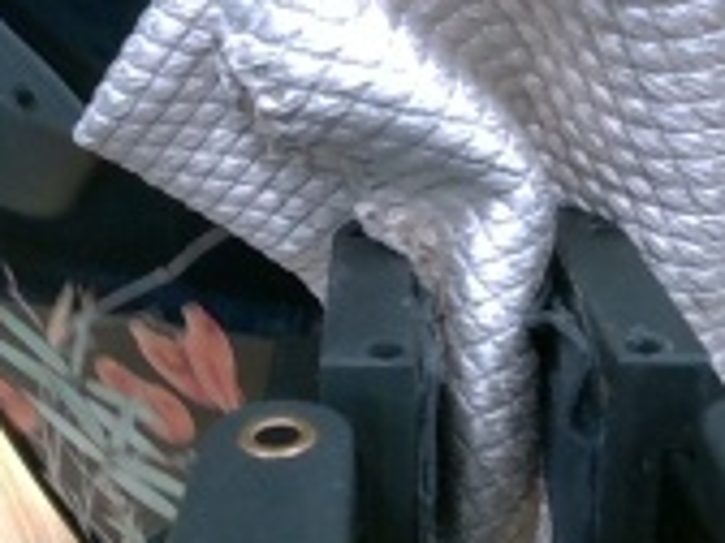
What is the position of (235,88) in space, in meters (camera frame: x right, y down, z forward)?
(-0.012, -0.017, 0.086)

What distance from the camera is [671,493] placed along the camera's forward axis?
2.90 inches

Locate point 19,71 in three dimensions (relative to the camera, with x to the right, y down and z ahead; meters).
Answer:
(-0.050, -0.030, 0.137)

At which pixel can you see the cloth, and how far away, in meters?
(498, 23), 0.081 meters

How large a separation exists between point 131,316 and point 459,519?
0.085 meters

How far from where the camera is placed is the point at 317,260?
10.3 centimetres

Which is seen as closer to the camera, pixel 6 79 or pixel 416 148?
pixel 416 148

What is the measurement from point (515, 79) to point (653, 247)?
22mm

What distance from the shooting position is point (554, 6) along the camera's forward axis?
79mm

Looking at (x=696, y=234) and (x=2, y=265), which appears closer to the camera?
(x=696, y=234)

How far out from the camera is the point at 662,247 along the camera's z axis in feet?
0.300

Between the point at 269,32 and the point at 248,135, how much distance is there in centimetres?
1.3

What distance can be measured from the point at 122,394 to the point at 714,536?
128 millimetres

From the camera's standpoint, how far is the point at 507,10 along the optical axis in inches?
3.16

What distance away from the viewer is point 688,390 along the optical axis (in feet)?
0.238

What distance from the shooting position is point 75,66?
0.138 metres

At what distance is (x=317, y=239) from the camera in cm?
10.0
